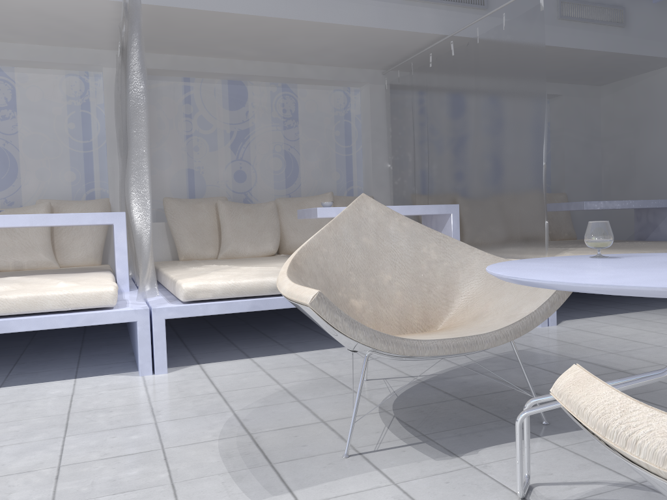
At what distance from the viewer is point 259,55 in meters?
4.58

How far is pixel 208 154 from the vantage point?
481cm

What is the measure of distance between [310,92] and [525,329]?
387cm

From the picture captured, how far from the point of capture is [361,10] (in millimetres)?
3985

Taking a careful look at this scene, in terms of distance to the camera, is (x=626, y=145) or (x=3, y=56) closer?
(x=3, y=56)

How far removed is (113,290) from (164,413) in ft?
2.42

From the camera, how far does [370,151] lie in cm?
516

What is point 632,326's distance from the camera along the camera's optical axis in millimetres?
3288

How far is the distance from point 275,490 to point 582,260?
0.92m

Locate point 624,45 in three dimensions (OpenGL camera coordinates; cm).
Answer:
(246, 173, -489)

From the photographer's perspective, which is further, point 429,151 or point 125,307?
point 429,151

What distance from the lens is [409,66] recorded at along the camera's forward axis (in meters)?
5.08

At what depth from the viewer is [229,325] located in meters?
3.78

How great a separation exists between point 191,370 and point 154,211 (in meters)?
2.36

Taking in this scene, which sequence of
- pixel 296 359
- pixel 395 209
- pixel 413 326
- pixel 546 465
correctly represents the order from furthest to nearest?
pixel 395 209, pixel 296 359, pixel 413 326, pixel 546 465

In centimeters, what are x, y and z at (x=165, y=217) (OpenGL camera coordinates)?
(-137, 27, -470)

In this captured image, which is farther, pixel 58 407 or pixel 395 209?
pixel 395 209

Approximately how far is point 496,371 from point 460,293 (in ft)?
1.72

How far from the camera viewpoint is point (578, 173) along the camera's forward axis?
19.8ft

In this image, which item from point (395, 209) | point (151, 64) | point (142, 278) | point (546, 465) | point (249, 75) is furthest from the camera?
point (249, 75)

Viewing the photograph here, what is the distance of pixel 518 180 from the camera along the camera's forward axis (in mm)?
3540

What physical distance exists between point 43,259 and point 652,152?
17.8 feet

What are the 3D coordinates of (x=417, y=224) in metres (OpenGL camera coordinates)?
(0.33, 0.10, -2.25)
